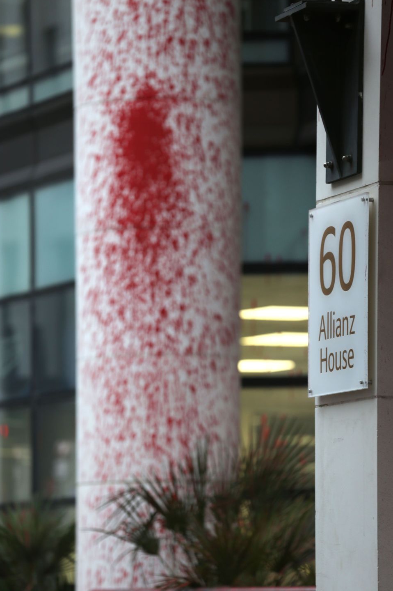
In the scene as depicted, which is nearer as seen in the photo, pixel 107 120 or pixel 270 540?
pixel 270 540

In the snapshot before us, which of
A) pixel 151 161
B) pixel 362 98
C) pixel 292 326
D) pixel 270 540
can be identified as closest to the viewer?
pixel 362 98

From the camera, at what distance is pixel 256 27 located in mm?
24350

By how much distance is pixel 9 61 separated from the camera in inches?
1088

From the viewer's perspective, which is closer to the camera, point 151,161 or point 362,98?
point 362,98

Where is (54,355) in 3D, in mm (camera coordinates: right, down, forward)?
(-1694, 714, 26169)

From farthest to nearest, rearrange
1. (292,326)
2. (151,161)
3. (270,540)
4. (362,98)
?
1. (292,326)
2. (151,161)
3. (270,540)
4. (362,98)

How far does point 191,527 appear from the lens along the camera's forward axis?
1383 centimetres

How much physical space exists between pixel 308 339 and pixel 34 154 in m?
19.1

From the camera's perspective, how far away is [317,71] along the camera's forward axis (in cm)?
819

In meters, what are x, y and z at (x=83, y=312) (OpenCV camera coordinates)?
(-0.87, 0.13, 16.93)

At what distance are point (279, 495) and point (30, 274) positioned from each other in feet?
43.2

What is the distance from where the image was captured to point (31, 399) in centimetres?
2636

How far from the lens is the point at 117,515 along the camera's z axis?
15831 mm

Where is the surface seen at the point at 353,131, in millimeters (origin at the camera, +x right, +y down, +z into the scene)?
(573, -601, 8041)

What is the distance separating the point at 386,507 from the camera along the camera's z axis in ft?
24.5

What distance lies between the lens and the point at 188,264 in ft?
54.3

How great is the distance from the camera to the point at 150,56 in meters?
16.7

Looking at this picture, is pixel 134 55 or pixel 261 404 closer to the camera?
pixel 134 55

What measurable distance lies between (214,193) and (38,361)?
9833 mm

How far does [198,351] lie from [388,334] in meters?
8.89

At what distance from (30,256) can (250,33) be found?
4417mm

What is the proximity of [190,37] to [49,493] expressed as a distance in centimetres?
1010
